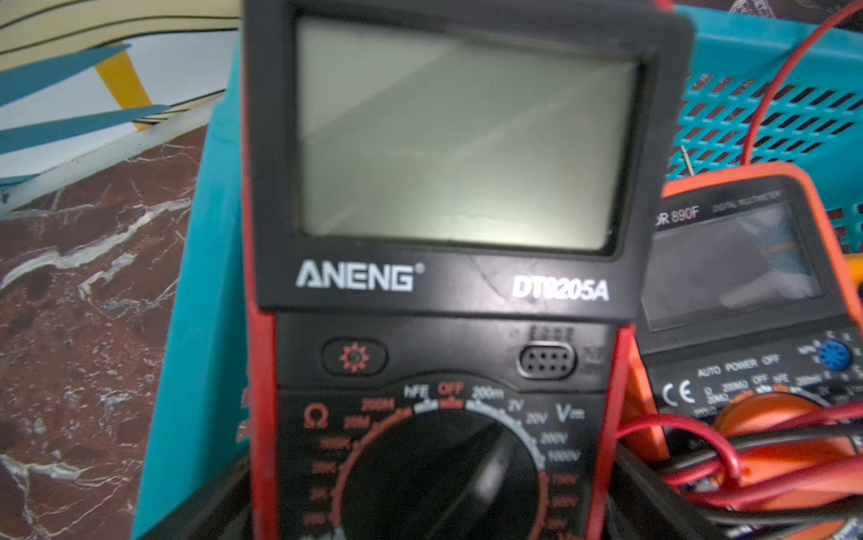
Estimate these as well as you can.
Query: In the robot's wrist image, does the tool tip move up or down to aim at the black meter located at column 456, row 143?
Result: up
Query: How far sideways must you move the gripper to be aligned with the black meter located at column 456, row 143, in millimetres?
Result: right: 5 millimeters
